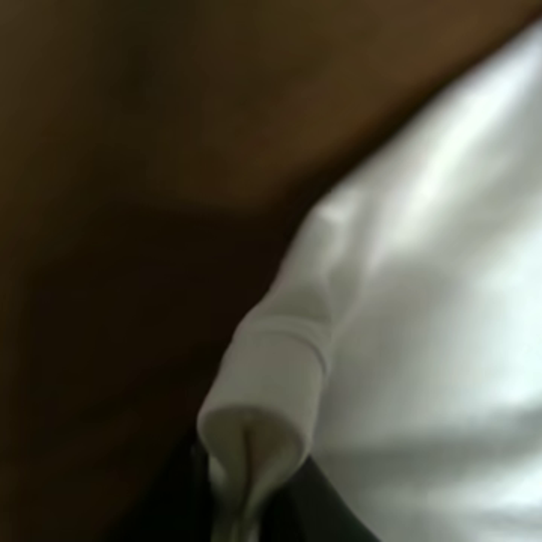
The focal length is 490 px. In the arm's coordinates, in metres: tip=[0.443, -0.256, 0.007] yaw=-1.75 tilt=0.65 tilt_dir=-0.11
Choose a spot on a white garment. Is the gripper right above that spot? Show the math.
White garment: at (484, 318)
Spot straight below the gripper: (237, 436)
Gap right in the image ≈ 0.054 m
Gap up in the image ≈ 0.025 m
Image right, in the arm's axes = (cos(yaw), sin(yaw)) = (cos(-1.75), sin(-1.75)) = (-0.178, -0.984)
Image up, in the arm's axes = (-sin(yaw), cos(yaw)) = (0.984, -0.178)
Move = gap right × image right + gap up × image up = 0.054 × (-0.178, -0.984) + 0.025 × (0.984, -0.178) = (0.015, -0.058) m
New position = tip + move = (0.443, -0.256) + (0.015, -0.058) = (0.458, -0.314) m
Distance to move = √(0.015² + (-0.058)²) = 0.060 m
Lined up (within 0.02 m)? 0.060 ≥ 0.02, so no
